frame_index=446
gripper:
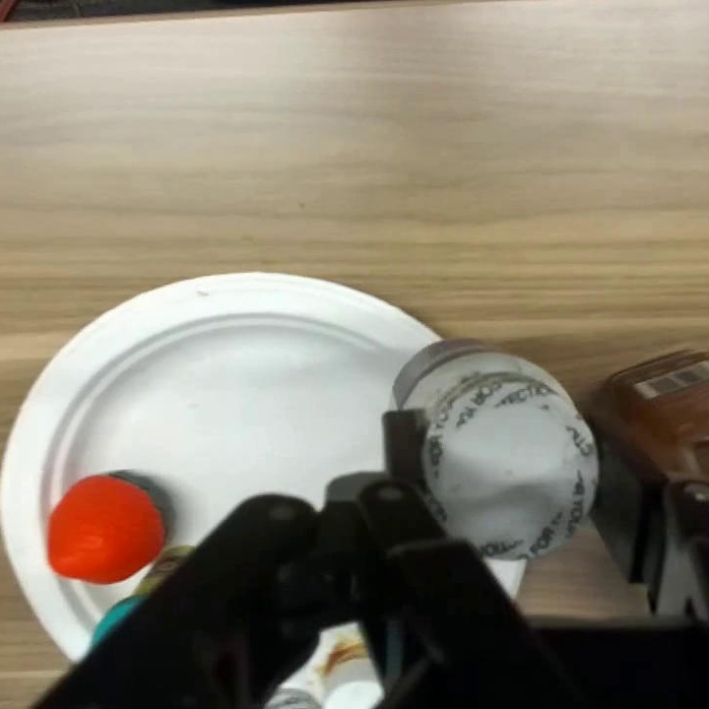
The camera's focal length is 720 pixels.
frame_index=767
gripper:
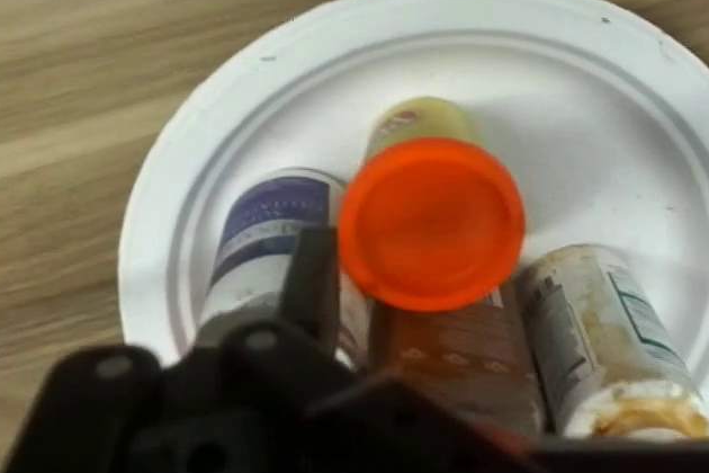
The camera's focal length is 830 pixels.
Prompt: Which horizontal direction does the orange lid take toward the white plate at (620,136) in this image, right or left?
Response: Right.

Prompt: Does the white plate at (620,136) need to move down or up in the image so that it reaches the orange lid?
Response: Down.

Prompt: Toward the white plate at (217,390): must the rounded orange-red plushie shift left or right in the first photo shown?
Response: Right.

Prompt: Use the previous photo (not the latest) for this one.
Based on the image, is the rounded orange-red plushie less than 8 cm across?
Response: Yes.

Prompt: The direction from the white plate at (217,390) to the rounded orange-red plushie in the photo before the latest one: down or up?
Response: Down.

